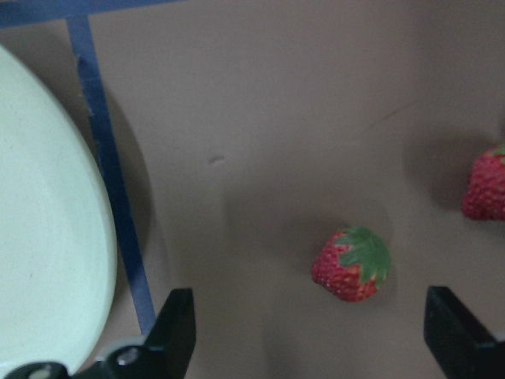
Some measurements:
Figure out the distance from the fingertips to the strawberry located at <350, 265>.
approx. 2.5 cm
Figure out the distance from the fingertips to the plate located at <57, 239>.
approx. 12.1 cm
